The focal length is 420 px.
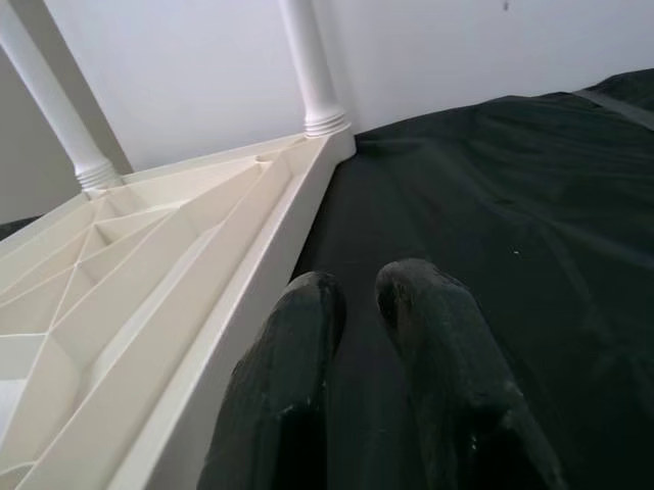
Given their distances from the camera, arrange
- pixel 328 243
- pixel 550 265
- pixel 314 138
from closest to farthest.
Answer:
pixel 550 265 → pixel 328 243 → pixel 314 138

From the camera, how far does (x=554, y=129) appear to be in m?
0.410

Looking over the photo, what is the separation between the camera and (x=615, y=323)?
6.65 inches

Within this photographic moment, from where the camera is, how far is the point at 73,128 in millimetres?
529

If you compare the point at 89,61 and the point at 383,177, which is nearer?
the point at 383,177

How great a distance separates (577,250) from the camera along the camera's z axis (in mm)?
223

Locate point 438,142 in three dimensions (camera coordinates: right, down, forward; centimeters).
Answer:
(12.3, -10.5, 44.6)

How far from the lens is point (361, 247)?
0.280 meters

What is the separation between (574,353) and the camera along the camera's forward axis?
160 mm

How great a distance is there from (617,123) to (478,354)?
0.435 meters

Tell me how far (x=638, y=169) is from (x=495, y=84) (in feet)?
0.692

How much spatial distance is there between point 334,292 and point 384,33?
464mm

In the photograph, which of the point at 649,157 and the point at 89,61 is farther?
the point at 89,61

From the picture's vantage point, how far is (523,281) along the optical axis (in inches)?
8.19

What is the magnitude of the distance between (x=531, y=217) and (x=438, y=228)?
2.33 inches

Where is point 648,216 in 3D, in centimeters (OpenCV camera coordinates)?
(18.8, -1.3, 23.8)

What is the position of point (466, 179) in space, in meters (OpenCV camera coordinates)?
(0.119, -0.051, 0.347)

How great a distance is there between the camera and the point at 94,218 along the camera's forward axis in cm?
46.1

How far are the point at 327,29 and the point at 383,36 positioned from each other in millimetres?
66

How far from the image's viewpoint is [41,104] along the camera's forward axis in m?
0.511

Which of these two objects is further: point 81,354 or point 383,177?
point 383,177

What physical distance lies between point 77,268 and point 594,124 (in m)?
0.469

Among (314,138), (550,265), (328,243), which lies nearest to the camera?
(550,265)
